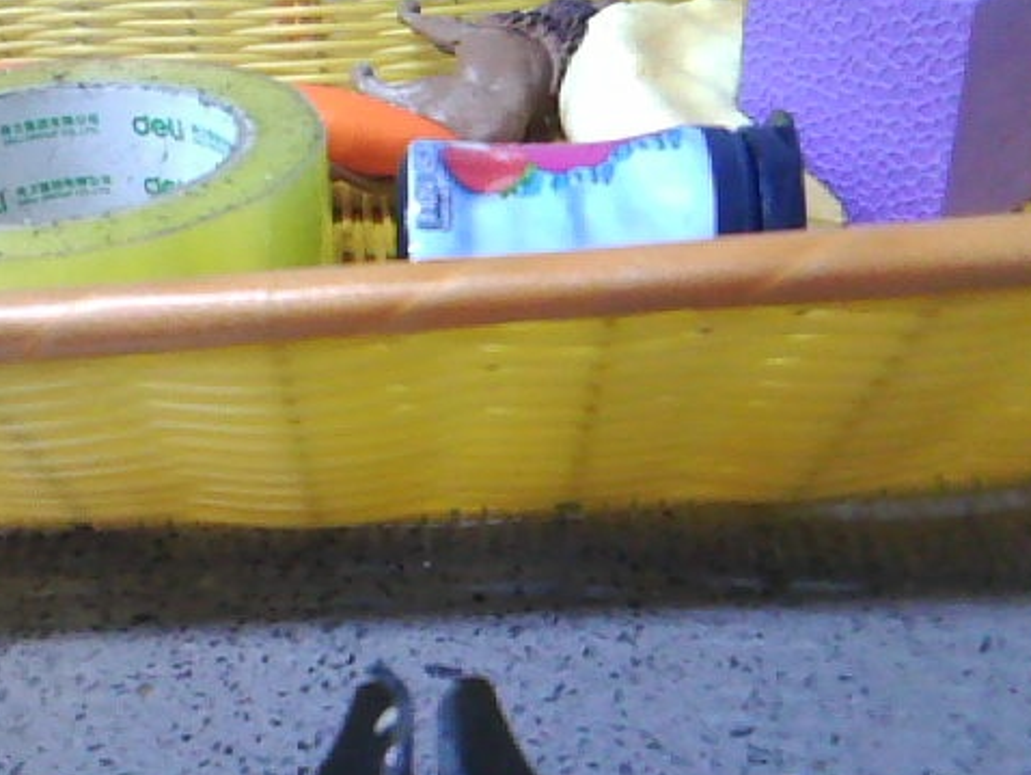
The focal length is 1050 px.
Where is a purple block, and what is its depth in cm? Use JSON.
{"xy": [928, 85], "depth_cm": 24.6}
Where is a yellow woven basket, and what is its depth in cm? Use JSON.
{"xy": [814, 365], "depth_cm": 15.4}
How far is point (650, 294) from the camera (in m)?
0.137
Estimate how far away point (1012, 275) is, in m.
0.136
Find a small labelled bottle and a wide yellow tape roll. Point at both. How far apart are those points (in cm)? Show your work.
Small labelled bottle: at (684, 182), depth ≈ 21.3 cm
Wide yellow tape roll: at (46, 175), depth ≈ 26.0 cm
Offset in the image plane ≈ 14.5 cm
Depth offset = 26.0 - 21.3 = 4.7 cm
Distance = √(offset in the image plane² + depth offset²) = √(14.5² + 4.7²) = 15.2 cm
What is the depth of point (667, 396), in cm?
15.9
